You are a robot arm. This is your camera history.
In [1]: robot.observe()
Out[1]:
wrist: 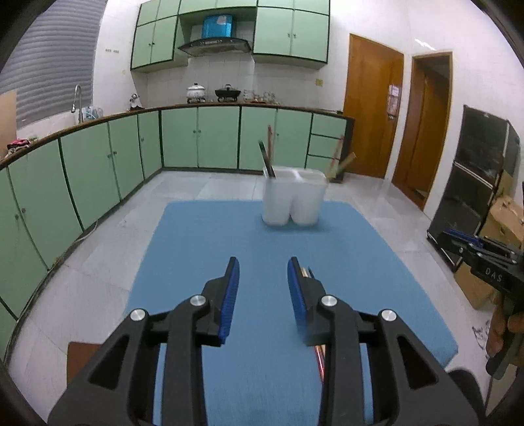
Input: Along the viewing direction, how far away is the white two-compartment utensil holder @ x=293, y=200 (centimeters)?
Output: It's about 47.7 centimetres away.
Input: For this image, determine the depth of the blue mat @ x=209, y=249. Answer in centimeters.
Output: 40.0 centimetres from the camera.
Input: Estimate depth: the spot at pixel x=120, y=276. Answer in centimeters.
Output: Depth: 85.1 centimetres.
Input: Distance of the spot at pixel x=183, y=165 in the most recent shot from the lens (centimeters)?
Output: It's about 219.2 centimetres away.
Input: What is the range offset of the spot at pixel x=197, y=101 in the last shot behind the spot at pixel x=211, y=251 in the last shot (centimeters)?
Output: About 160.7 centimetres.
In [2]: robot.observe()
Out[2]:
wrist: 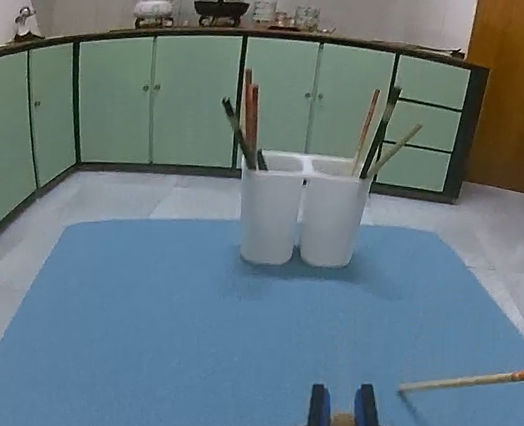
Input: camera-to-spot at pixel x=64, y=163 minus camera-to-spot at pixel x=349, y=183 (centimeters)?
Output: The spot at pixel x=64, y=163 is 176.2 centimetres farther back.
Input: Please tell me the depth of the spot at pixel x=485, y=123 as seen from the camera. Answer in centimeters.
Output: Its depth is about 253.0 centimetres.
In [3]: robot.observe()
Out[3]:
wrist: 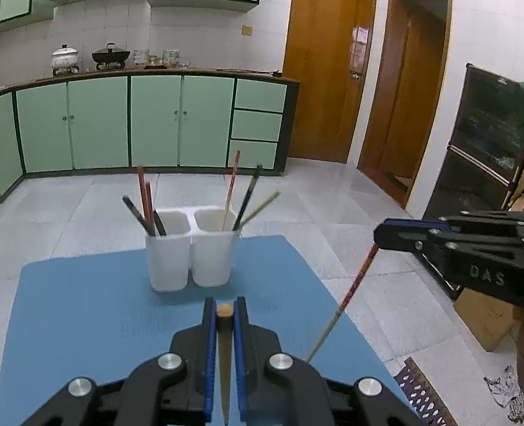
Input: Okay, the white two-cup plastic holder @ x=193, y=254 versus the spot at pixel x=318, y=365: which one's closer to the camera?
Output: The spot at pixel x=318, y=365 is closer.
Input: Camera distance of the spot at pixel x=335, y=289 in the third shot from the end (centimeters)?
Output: 33.3 centimetres, roughly.
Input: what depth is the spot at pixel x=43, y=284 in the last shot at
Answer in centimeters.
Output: It's roughly 39.8 centimetres from the lens.
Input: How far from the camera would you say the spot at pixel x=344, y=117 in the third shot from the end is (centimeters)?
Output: That's 182.2 centimetres.
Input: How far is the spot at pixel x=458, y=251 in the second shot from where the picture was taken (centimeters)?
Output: I'd say 172.6 centimetres.
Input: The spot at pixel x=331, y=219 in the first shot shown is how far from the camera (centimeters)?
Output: Around 53.8 centimetres.
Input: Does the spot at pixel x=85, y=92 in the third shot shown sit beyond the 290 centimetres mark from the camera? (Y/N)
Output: N
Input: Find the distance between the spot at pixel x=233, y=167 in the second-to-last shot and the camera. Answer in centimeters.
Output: Its depth is about 232.5 centimetres.
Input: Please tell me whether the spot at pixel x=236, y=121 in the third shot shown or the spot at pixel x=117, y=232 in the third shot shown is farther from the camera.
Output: That would be the spot at pixel x=236, y=121 in the third shot shown.
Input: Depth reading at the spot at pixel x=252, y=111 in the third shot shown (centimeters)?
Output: It's about 202.3 centimetres away.
